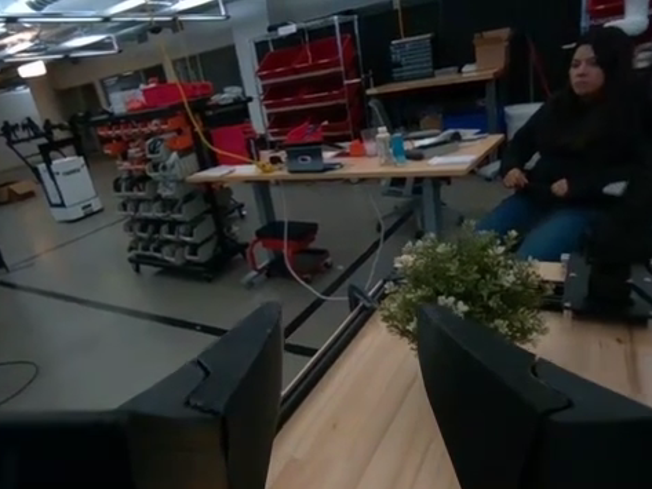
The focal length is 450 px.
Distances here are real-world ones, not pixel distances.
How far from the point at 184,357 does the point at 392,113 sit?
3720mm

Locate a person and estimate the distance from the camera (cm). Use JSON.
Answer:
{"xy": [569, 135], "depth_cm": 175.8}

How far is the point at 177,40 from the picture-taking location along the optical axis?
18.565 ft

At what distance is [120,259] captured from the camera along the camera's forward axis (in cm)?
422.2

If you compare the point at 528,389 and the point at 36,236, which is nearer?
the point at 528,389

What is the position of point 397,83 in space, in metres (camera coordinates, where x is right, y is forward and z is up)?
(0.793, 5.024, 1.801)

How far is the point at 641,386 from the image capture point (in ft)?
1.864

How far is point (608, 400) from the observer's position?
62mm

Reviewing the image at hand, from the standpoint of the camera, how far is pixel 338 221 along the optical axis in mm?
4176

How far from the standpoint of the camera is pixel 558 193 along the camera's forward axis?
1.789 meters

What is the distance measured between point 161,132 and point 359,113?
2.735m

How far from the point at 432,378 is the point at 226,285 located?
332.1 centimetres

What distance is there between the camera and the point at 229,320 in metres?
2.815

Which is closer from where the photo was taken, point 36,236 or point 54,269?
point 54,269

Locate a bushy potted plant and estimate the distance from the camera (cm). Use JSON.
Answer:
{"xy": [466, 278], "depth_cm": 50.7}

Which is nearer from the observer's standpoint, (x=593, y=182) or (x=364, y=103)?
(x=593, y=182)

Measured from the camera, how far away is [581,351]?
648mm

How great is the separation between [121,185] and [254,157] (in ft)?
4.316

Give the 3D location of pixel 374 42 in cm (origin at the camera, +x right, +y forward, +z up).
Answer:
(53.8, 507.2, 228.9)
